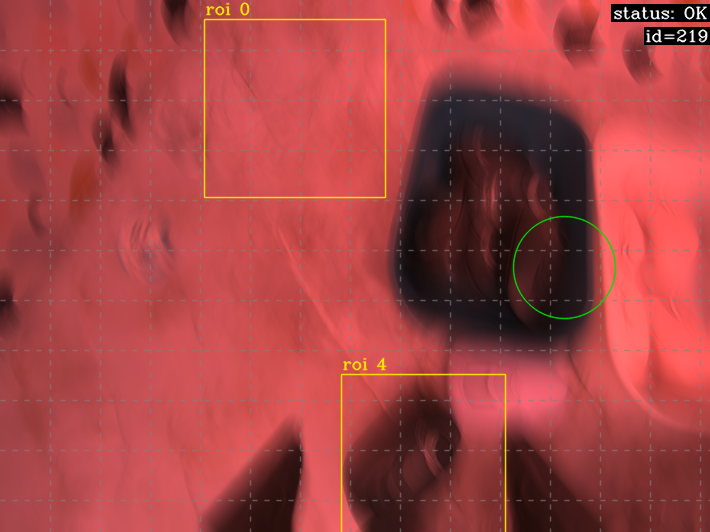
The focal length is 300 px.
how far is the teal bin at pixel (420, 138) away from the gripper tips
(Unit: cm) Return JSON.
{"result_cm": 23.7}
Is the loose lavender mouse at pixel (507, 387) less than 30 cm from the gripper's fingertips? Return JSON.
{"result": true}
